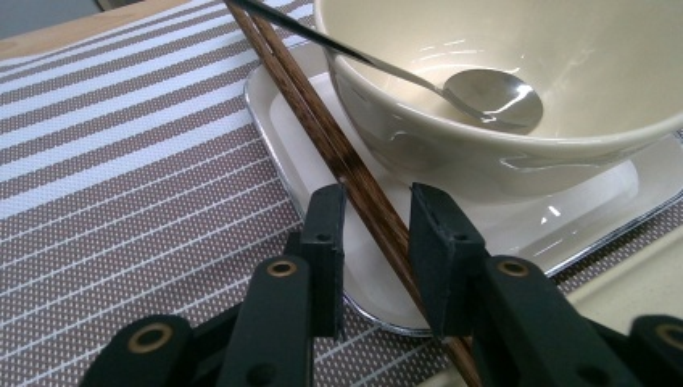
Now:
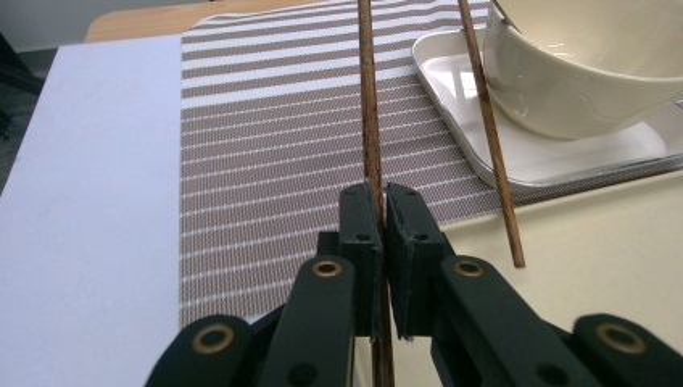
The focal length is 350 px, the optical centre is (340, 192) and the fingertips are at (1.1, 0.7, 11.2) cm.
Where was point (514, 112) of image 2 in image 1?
[406, 177]
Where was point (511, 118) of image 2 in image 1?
[403, 182]
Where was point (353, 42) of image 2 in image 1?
[165, 84]
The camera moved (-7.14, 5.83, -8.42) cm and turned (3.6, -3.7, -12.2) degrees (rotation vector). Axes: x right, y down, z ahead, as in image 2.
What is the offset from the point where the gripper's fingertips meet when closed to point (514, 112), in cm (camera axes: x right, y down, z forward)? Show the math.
Same point in image 1: (406, 177)
Lens distortion: small
With the camera's turn undone = (406, 177) rotated by (-3.6, 3.7, 12.2) degrees = (429, 216)
Parallax in y = 216 − 112 = 104 px
Pixels from centre = 216 − 192 = 24 px
Depth = (focal length × move down − pixels from centre × move ahead) ÷ parallax = (350 × 5.83 − 24 × (-8.42)) ÷ 104 = (2040.5 − (-202.08)) ÷ 104 = 2242.58 ÷ 104 = 21.6 cm
Right of the camera = (x − centre x) × depth ÷ focal length = (514 − 340) × 21.6 ÷ 350 = 10.7 cm
Down from the camera = (y − centre y) × depth ÷ focal length = (112 − 192) × 21.6 ÷ 350 = -4.9 cm
Offset = (right, down, depth) − fingertips = (10.7, -4.9, 21.6) − (1.1, 0.7, 11.2) = (9.6, -5.6, 10.4) cm
Would the fingertips close on that exact spot? no
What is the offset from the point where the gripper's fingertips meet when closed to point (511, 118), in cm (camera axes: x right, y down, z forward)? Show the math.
Same point in image 1: (403, 182)
Lens distortion: small
With the camera's turn undone = (403, 182) rotated by (-3.6, 3.7, 12.2) degrees = (425, 220)
Parallax in y = 220 − 118 = 102 px
Pixels from centre = 220 − 192 = 28 px
Depth = (focal length × move down − pixels from centre × move ahead) ÷ parallax = (350 × 5.83 − 28 × (-8.42)) ÷ 102 = (2040.5 − (-235.76)) ÷ 102 = 2276.26 ÷ 102 = 22.3 cm
Right of the camera = (x − centre x) × depth ÷ focal length = (511 − 340) × 22.3 ÷ 350 = 10.9 cm
Down from the camera = (y − centre y) × depth ÷ focal length = (118 − 192) × 22.3 ÷ 350 = -4.7 cm
Offset = (right, down, depth) − fingertips = (10.9, -4.7, 22.3) − (1.1, 0.7, 11.2) = (9.8, -5.4, 11.1) cm
Would the fingertips close on that exact spot? no
